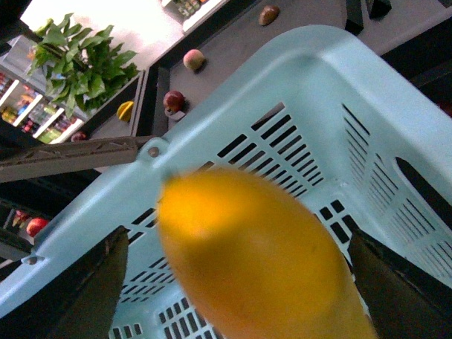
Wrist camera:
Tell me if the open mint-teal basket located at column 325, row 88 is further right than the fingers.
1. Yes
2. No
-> 1. Yes
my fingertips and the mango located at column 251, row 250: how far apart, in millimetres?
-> 9 millimetres
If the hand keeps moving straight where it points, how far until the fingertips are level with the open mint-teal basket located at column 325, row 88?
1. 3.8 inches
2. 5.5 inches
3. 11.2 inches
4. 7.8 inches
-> 1. 3.8 inches
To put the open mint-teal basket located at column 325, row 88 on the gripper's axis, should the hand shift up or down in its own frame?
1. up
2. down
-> 1. up
